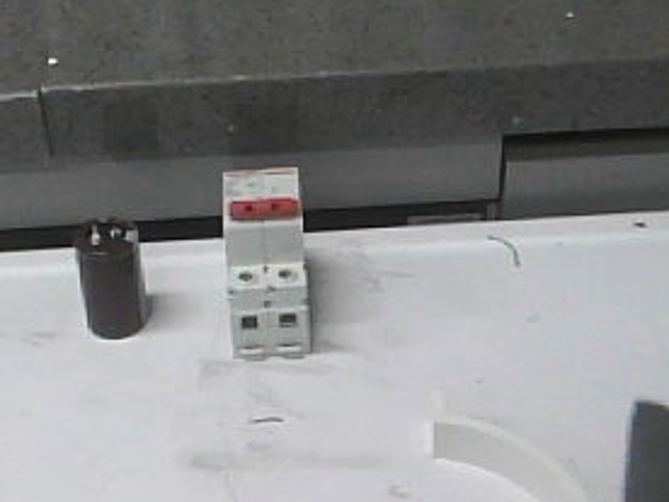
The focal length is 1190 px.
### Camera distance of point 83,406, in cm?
Point 83,406 sits about 52.4 cm away.

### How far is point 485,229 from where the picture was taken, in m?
I'd say 0.622 m.

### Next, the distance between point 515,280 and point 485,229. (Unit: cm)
4.3 cm or so.

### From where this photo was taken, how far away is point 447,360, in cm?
That's 54.4 cm.

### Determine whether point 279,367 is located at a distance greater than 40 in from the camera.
no

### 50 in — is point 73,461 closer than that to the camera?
yes

